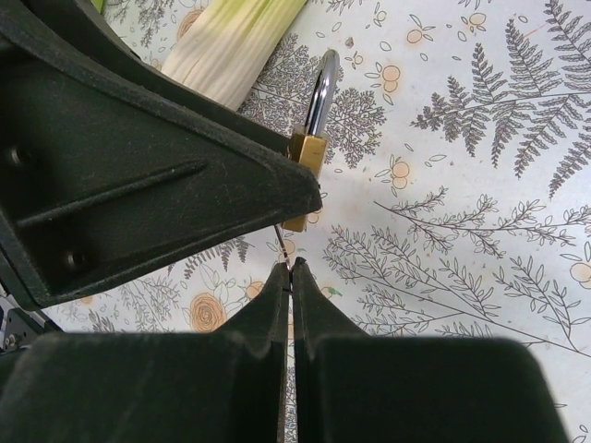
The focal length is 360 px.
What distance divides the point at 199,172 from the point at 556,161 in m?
0.178

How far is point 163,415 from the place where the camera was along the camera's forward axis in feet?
0.099

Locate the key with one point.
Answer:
(283, 245)

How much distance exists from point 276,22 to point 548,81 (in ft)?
0.544

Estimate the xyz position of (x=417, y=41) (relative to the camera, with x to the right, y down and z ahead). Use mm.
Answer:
(72, -109, 213)

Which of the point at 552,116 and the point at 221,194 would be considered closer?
the point at 221,194

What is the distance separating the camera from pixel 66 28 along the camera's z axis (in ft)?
0.360

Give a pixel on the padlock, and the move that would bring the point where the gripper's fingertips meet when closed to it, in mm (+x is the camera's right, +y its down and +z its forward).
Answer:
(305, 158), offset (4, -40, -39)

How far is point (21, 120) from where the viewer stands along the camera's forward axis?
0.299 ft

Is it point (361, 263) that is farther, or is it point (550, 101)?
point (361, 263)

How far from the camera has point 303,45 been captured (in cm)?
25.1

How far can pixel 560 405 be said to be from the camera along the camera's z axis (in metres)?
0.182

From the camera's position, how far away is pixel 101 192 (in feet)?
0.324

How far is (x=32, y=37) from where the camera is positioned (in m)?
0.079

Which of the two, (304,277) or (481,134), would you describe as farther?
(481,134)

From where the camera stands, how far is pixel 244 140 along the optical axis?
0.101 meters

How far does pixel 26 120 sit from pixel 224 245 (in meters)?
0.202

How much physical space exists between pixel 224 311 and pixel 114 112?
22.0 cm

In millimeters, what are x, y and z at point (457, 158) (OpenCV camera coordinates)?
(91, -38, 204)
